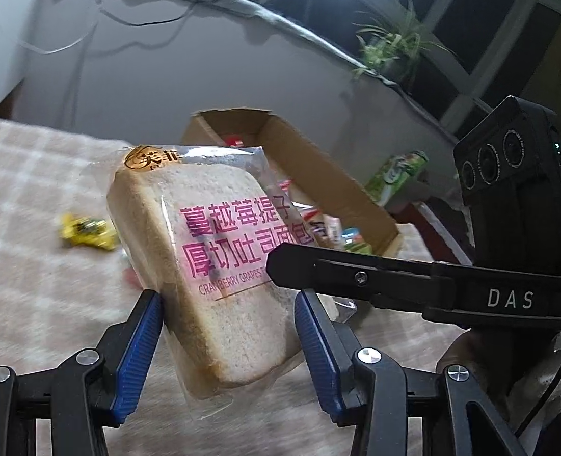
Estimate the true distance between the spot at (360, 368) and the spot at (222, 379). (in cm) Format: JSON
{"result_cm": 4.5}
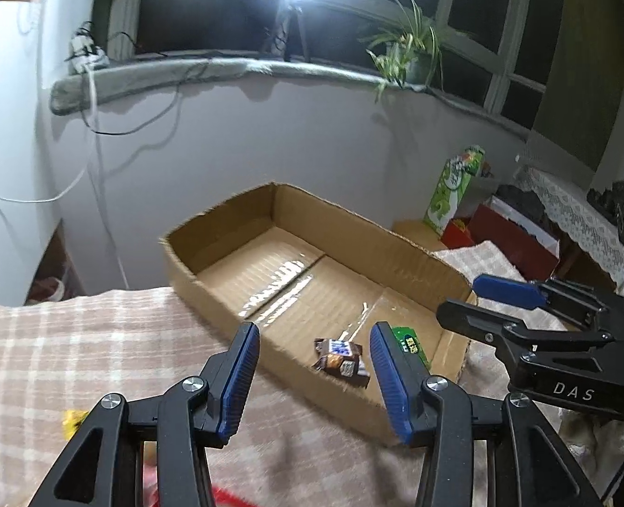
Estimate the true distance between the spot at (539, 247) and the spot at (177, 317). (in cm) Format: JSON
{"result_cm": 85.7}
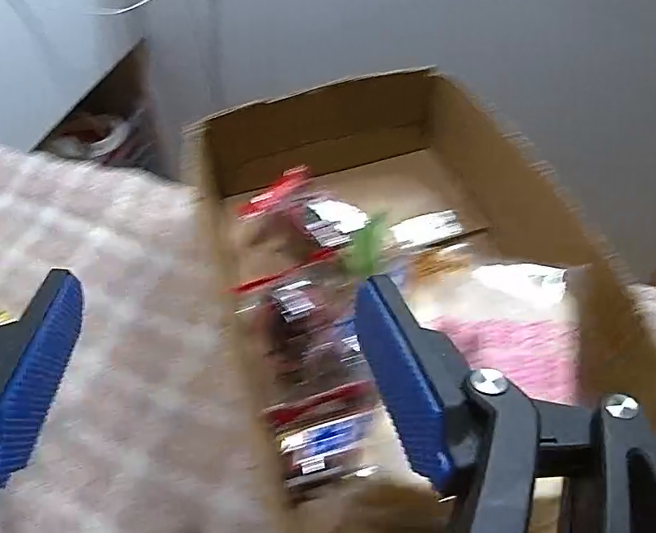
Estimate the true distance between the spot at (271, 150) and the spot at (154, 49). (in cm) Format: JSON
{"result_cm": 54.3}
